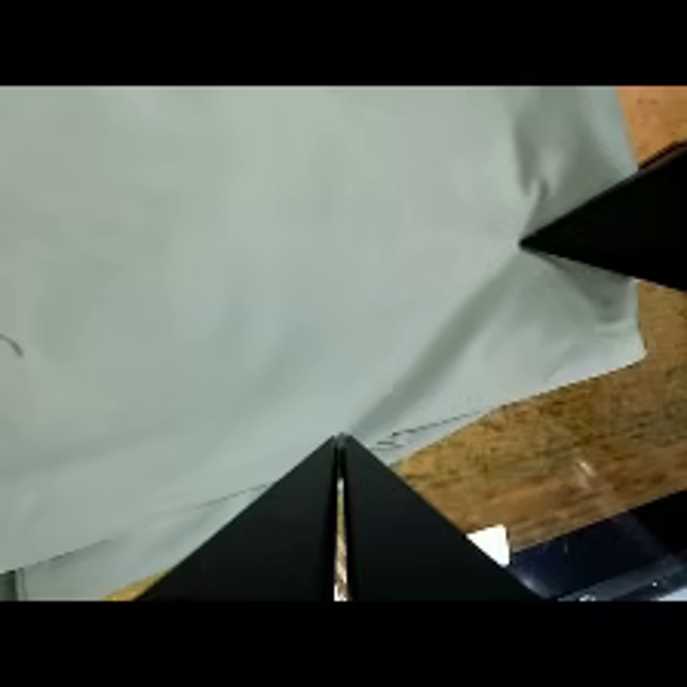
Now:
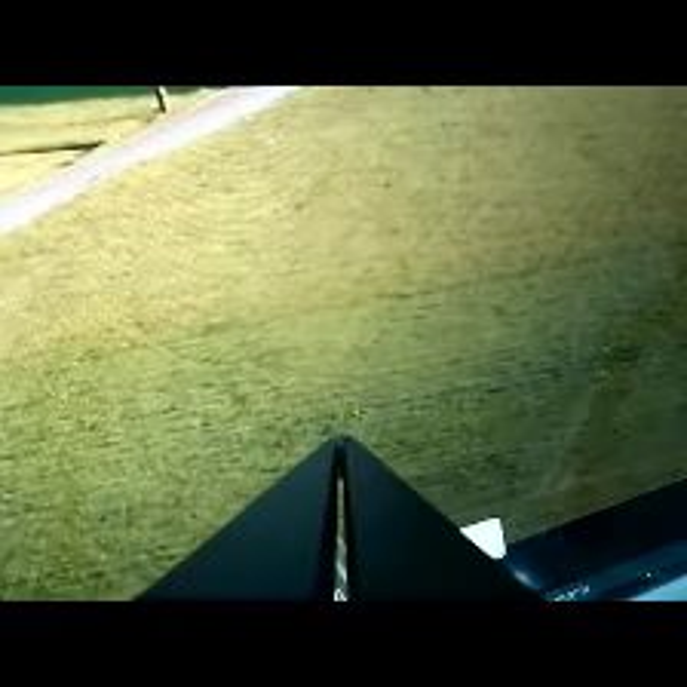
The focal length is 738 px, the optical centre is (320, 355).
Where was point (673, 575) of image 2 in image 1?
[680, 583]
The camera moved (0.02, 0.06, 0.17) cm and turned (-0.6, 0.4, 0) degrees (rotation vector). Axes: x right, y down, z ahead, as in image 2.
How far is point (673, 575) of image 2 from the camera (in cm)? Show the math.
Same point in image 1: (680, 583)
Lens distortion: small
Corrected for the turn = (680, 583) rotated by (0.6, -0.4, 0) degrees = (673, 574)
Disparity in y = 574 - 575 = -1 px, too small to triangulate
Depth by eye ≈ 42.9 cm
